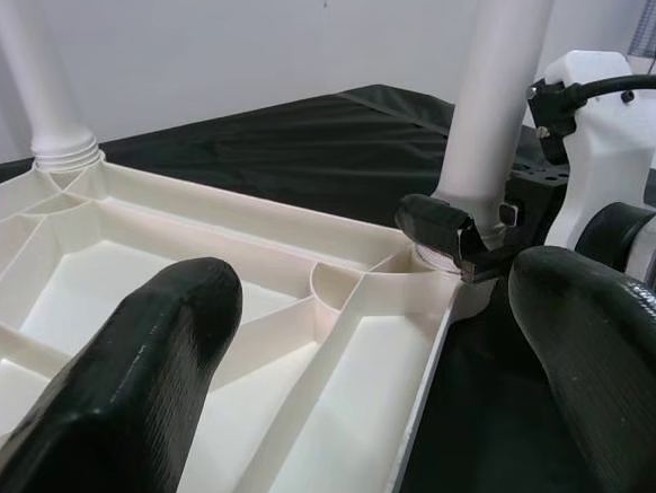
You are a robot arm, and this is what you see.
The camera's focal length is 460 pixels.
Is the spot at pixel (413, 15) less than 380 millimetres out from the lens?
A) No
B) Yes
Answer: A
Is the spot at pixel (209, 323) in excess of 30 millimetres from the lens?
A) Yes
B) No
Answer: A
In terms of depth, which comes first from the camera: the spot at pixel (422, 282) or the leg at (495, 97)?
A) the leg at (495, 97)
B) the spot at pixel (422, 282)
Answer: A
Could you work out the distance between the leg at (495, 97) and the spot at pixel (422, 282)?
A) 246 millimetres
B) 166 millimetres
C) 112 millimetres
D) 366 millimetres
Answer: C
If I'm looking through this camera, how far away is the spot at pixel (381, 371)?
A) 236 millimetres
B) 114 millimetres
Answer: A
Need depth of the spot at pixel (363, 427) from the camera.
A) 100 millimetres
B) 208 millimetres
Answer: B
